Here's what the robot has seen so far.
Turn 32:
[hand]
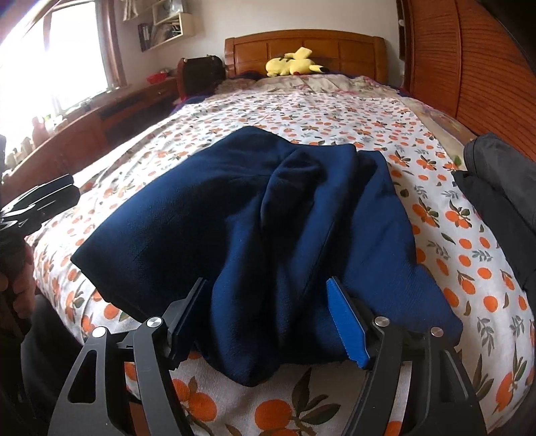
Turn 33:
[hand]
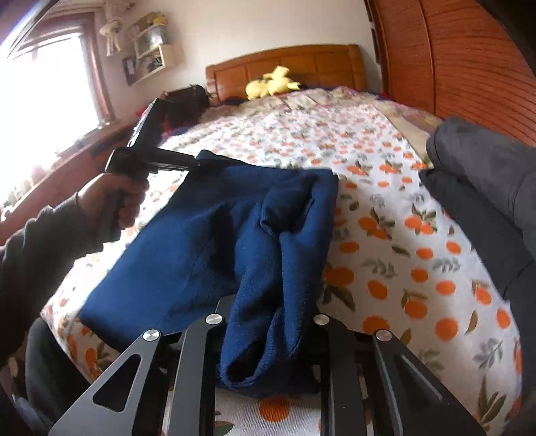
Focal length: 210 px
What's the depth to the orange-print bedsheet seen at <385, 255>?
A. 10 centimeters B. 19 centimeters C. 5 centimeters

B. 19 centimeters

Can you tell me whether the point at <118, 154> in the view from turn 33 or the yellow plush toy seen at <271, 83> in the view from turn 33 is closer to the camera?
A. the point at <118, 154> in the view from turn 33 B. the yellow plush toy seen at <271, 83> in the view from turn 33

A. the point at <118, 154> in the view from turn 33

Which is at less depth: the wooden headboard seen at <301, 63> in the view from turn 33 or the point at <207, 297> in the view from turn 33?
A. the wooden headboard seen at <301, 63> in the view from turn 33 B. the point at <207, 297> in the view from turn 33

B. the point at <207, 297> in the view from turn 33

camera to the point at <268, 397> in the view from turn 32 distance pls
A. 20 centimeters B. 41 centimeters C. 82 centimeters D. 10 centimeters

D. 10 centimeters

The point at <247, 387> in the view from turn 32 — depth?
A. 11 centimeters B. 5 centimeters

A. 11 centimeters

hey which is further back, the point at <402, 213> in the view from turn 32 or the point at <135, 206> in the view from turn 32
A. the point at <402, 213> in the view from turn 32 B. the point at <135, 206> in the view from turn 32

A. the point at <402, 213> in the view from turn 32

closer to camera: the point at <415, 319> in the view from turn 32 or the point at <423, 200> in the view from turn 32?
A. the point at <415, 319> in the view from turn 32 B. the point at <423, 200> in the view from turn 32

A. the point at <415, 319> in the view from turn 32

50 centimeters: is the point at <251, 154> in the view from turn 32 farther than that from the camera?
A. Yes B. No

B. No

